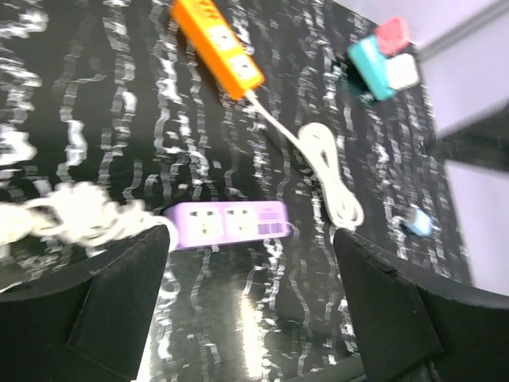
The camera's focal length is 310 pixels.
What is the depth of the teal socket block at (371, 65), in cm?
66.4
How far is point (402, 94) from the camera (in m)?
0.741
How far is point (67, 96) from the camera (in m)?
0.337
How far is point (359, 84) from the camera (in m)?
0.650
